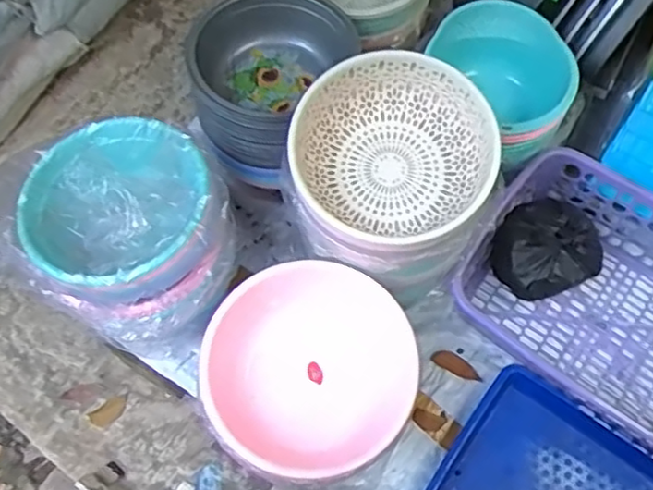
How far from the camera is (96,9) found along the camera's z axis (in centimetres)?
154.6

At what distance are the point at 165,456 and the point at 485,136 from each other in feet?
3.035

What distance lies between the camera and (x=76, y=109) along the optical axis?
4.932ft

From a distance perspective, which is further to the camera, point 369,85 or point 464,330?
point 464,330

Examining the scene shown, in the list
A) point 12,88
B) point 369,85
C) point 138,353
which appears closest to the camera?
point 369,85

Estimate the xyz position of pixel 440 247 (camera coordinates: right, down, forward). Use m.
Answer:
(0.138, 0.003, 0.788)

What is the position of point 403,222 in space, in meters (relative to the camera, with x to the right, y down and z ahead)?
(0.099, -0.029, 0.837)

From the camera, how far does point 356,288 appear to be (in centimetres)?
86.6

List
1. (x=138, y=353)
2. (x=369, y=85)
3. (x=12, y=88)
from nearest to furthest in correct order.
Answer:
(x=369, y=85) < (x=138, y=353) < (x=12, y=88)

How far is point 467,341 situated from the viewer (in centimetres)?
100.8

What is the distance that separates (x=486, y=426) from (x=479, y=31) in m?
0.598

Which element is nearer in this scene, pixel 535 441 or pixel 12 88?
pixel 535 441

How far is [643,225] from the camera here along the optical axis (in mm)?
996

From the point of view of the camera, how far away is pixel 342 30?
0.967 metres

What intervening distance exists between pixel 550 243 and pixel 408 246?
29.3 centimetres

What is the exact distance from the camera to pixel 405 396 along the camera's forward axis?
2.647 feet

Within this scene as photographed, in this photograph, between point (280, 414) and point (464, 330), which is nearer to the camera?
point (280, 414)

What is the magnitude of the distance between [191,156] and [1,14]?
27.51 inches

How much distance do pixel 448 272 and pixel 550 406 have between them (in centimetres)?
24.7

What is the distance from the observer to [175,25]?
62.82 inches

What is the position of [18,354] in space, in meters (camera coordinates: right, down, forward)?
(-0.648, 0.230, 1.366)

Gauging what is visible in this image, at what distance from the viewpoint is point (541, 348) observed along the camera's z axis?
1.007 m

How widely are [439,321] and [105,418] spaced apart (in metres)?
0.744
